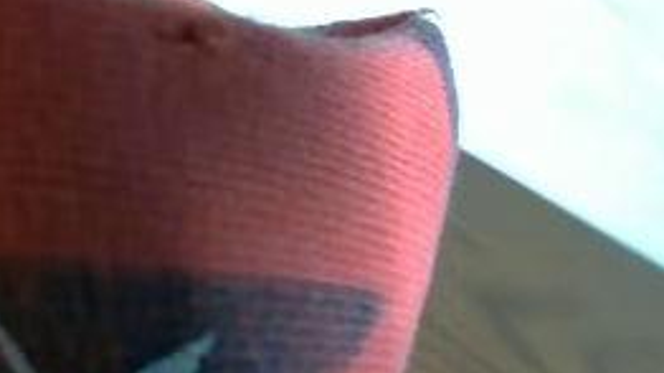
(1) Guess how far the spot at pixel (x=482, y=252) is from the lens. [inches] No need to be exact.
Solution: 22 inches
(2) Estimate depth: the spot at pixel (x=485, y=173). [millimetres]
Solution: 596 millimetres
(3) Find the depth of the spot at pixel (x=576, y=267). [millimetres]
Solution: 622 millimetres
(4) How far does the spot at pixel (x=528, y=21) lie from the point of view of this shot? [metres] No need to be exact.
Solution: 0.48 metres
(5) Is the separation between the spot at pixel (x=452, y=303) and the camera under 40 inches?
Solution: yes
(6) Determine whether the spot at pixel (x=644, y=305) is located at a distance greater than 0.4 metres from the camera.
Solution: yes
